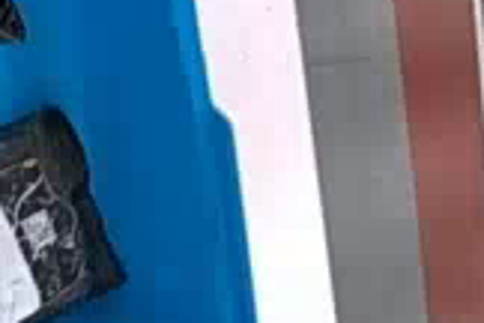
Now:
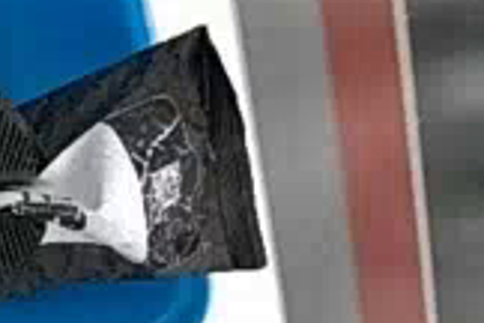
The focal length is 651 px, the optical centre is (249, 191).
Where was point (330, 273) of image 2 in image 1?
[399, 308]
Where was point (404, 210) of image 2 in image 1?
[481, 246]
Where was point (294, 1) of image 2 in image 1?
[371, 29]
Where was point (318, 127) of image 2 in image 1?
[391, 157]
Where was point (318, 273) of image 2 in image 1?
[387, 308]
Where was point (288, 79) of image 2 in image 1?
[362, 108]
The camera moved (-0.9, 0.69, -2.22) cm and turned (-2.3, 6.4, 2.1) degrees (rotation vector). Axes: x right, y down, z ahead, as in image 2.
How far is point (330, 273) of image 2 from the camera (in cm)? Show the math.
Match in image 1: (399, 308)
Lens distortion: small
Corrected for the turn = (399, 308) rotated by (2.3, -6.4, -2.1) degrees = (327, 275)
Disparity in x = 327 - 330 = -3 px, too small to triangulate
Estimated depth: about 238.7 cm
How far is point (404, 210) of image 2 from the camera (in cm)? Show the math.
Match in image 1: (481, 246)
Lens distortion: small
Corrected for the turn = (481, 246) rotated by (2.3, -6.4, -2.1) degrees = (403, 211)
Disparity in x = 403 - 404 = -1 px, too small to triangulate
Estimated depth: about 325.9 cm
